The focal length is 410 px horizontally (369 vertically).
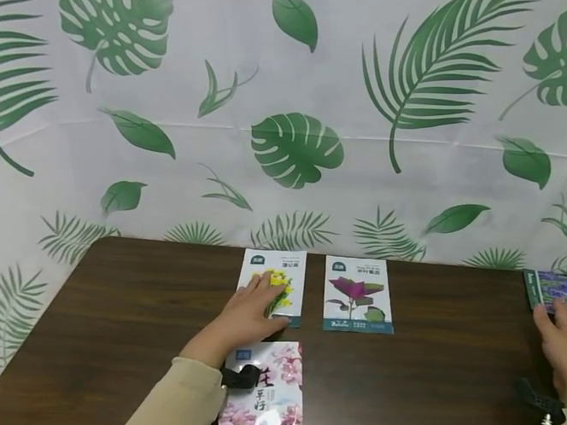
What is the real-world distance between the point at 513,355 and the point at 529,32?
0.508m

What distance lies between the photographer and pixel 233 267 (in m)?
0.772

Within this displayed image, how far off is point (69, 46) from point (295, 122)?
316mm

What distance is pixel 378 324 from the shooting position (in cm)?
65.0

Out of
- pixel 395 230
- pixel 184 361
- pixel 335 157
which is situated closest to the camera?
pixel 184 361

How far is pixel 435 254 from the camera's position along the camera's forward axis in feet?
2.492

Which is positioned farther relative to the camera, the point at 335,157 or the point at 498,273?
the point at 498,273

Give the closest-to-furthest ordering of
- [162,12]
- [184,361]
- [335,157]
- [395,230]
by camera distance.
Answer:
[184,361]
[162,12]
[335,157]
[395,230]

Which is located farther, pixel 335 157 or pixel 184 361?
pixel 335 157

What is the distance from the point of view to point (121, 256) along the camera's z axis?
0.785m

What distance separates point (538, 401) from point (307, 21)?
62.0 cm

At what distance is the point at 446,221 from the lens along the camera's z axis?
0.714 meters

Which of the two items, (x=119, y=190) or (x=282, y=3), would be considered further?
(x=119, y=190)

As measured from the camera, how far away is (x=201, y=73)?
60.1cm

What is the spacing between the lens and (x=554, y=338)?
0.533 m

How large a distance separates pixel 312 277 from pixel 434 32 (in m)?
0.458

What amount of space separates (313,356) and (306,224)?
266mm

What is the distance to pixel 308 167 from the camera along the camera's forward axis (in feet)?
2.223

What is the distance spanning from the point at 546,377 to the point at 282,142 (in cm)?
56.6

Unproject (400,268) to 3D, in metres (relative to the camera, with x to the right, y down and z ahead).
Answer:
(0.223, 0.118, 0.754)

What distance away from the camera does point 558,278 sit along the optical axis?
0.738 m

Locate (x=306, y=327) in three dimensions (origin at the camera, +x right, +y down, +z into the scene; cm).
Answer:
(3.8, 20.7, 64.7)

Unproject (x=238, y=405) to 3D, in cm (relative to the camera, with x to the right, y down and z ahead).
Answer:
(-6.2, 29.5, 54.7)
